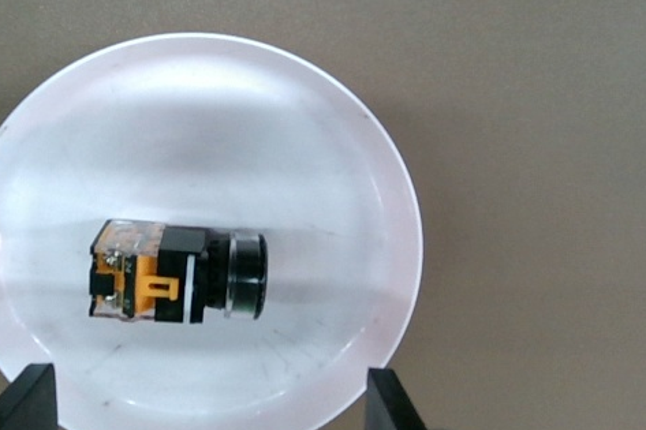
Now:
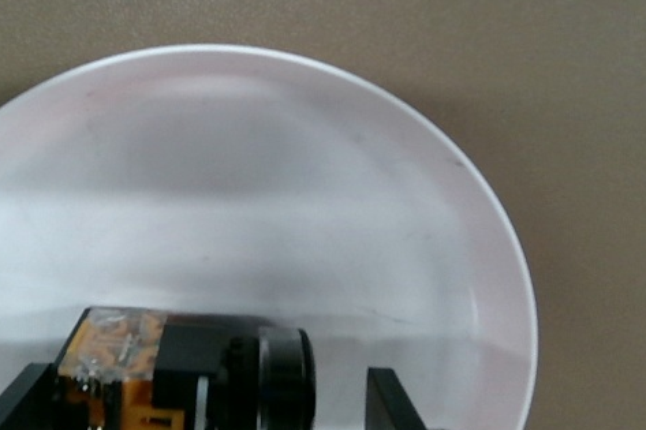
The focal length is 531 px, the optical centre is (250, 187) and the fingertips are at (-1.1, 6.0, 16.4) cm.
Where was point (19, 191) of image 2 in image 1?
[63, 136]
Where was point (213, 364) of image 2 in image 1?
[198, 248]
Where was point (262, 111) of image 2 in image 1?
[233, 81]
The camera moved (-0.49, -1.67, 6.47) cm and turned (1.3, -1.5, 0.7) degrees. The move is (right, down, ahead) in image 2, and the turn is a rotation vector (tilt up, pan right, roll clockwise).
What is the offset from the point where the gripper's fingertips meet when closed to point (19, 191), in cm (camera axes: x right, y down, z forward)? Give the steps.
In image 1: (63, 136)
Lens distortion: small
Without the rotation = (63, 136) rotated by (-1.3, 1.5, -0.7) degrees = (78, 151)
Parallax in x = 78 - 19 = 59 px
Pixels from centre = 78 - 250 = -172 px
Depth = (focal length * move right - pixels from centre * move ahead) / parallax = (531 * (-0.49) - (-172) * 6.47) / 59 = (-260.19 - (-1112.84)) / 59 = 852.65 / 59 = 14.5 cm
Right of the camera = (x - centre x) * depth / focal length = (19 - 250) * 14.5 / 531 = -6.3 cm
Down from the camera = (y - centre y) * depth / focal length = (191 - 187) * 14.5 / 531 = 0.1 cm
Offset = (right, down, depth) - fingertips = (-6.3, 0.1, 14.5) - (-1.1, 6.0, 16.4) = (-5.2, -5.9, -1.9) cm
Between the fingers? no
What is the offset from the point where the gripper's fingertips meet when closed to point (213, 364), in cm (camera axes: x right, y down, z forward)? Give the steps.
In image 1: (198, 248)
Lens distortion: small
Without the rotation = (198, 248) rotated by (-1.3, 1.5, -0.7) degrees = (213, 261)
Parallax in y = 261 - 364 = -103 px
Pixels from centre = 261 - 187 = 74 px
Depth = (focal length * move down - pixels from centre * move ahead) / parallax = (531 * (-1.67) - 74 * 6.47) / (-103) = (-886.77 - 478.78) / (-103) = -1365.55 / (-103) = 13.3 cm
Right of the camera = (x - centre x) * depth / focal length = (213 - 250) * 13.3 / 531 = -0.9 cm
Down from the camera = (y - centre y) * depth / focal length = (364 - 187) * 13.3 / 531 = 4.4 cm
Offset = (right, down, depth) - fingertips = (-0.9, 4.4, 13.3) - (-1.1, 6.0, 16.4) = (0.2, -1.6, -3.1) cm
Between the fingers? no
